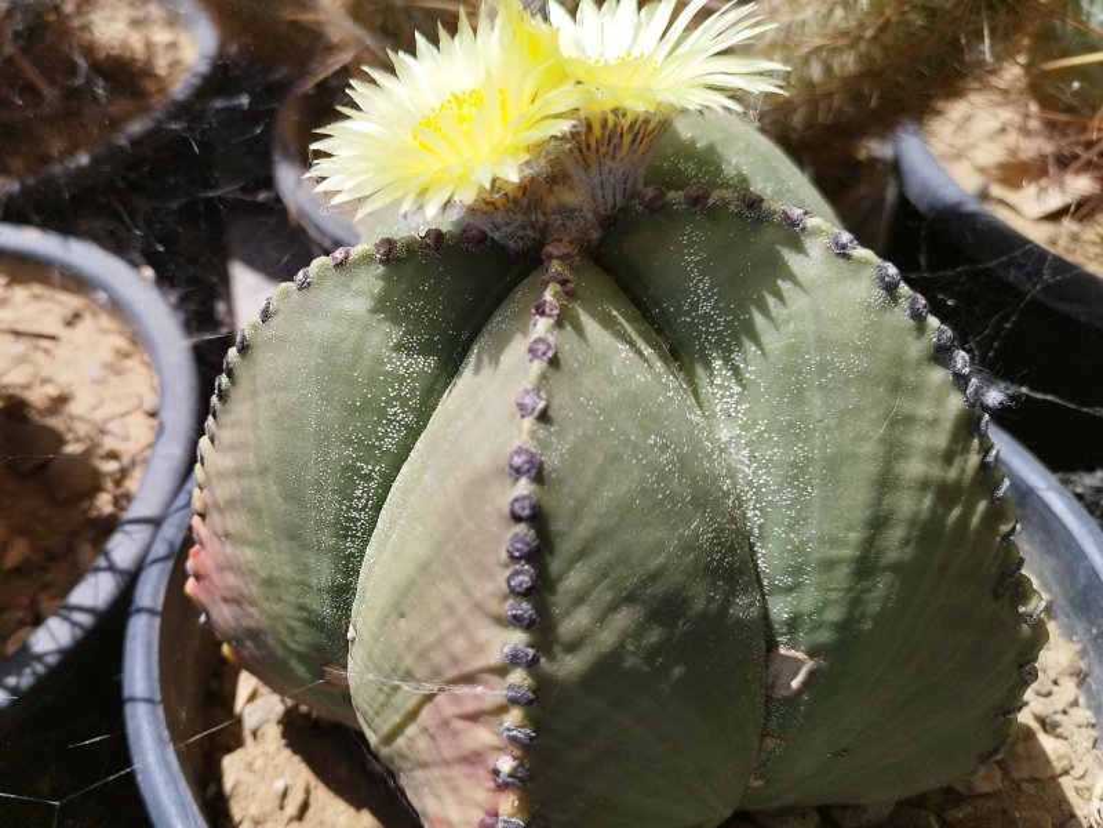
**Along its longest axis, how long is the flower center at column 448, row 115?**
around 0.6 inches

